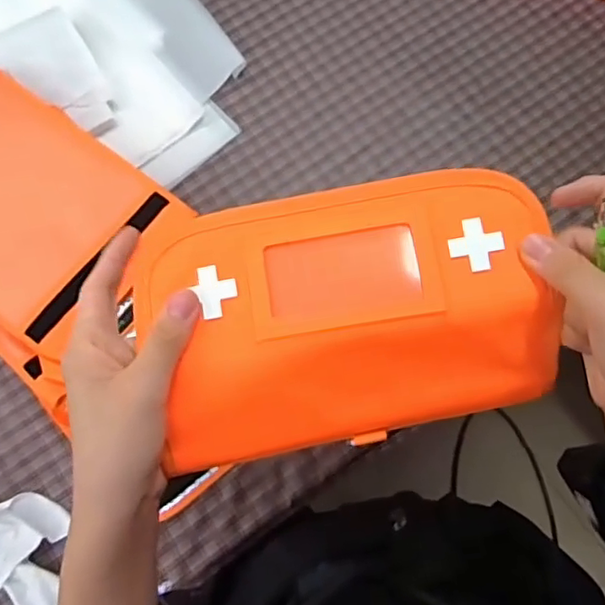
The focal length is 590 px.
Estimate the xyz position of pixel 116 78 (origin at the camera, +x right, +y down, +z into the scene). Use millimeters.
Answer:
(-249, -301, 819)

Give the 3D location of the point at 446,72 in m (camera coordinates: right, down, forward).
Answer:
(0.203, -0.322, 0.824)

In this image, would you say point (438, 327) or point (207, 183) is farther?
point (207, 183)

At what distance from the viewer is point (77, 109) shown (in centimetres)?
80.6

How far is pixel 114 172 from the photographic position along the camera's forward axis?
73.8 cm

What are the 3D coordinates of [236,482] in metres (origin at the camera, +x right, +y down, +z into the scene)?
(-0.074, 0.207, 0.678)

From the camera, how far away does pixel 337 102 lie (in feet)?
2.677

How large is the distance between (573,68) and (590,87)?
0.038 m

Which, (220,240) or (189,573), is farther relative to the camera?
(189,573)

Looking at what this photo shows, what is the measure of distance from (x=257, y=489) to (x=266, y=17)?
651 mm

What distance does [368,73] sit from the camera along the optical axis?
2.708 ft

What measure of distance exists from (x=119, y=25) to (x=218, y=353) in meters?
0.676

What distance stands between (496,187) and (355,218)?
80 mm

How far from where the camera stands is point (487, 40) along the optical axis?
835 millimetres

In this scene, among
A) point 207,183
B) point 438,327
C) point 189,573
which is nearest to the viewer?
point 438,327

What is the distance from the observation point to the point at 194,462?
33.8 centimetres

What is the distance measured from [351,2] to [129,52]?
0.322 metres

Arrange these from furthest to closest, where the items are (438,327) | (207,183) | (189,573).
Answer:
(207,183)
(189,573)
(438,327)

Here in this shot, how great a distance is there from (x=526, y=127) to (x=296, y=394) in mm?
620

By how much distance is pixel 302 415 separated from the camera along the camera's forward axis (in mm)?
335

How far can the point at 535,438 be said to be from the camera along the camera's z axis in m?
0.598

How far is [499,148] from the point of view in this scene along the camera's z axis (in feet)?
2.579
